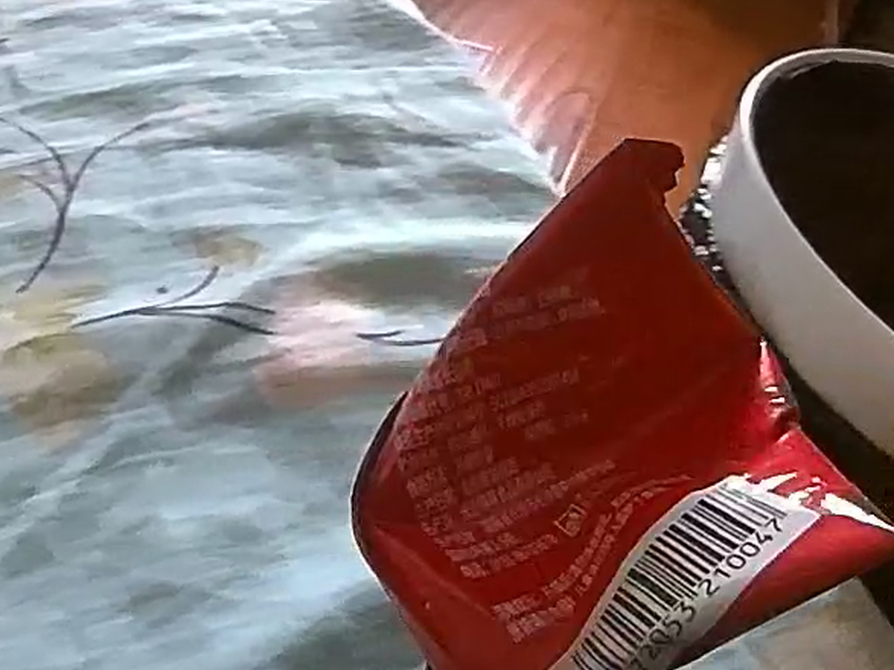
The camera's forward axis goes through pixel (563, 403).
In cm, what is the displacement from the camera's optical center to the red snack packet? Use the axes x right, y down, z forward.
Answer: (0.8, 1.1, 10.0)
